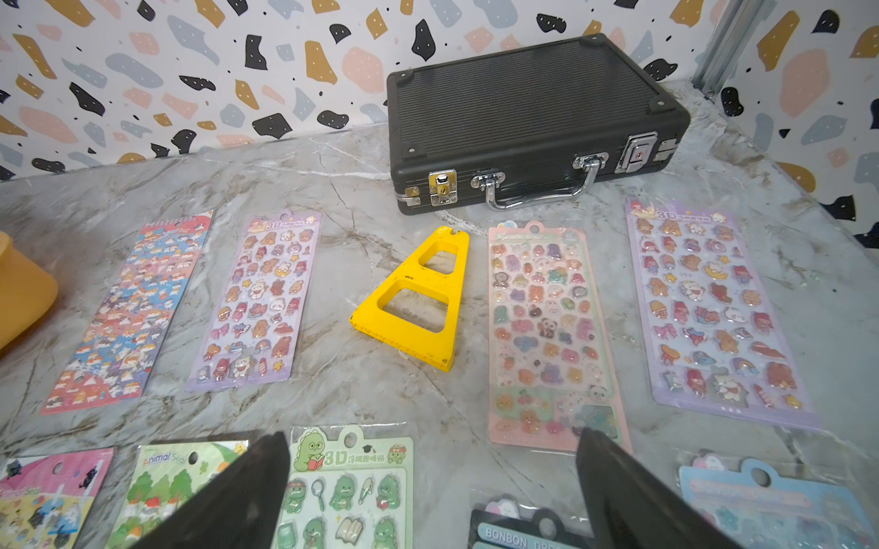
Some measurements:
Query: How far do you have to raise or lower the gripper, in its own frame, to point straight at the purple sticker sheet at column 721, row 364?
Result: down: 7.1 centimetres
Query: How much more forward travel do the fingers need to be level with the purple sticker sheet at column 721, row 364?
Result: 11.5 centimetres
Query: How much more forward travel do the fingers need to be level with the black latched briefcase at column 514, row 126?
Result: 28.4 centimetres
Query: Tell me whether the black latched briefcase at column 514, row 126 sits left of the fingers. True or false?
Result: false
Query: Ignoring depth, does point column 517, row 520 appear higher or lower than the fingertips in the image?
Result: lower
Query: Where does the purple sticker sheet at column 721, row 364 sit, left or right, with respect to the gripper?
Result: right
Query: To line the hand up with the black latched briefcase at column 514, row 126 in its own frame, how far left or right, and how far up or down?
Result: right: 8.1 centimetres and up: 7.2 centimetres
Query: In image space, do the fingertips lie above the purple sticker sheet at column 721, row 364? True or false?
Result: false
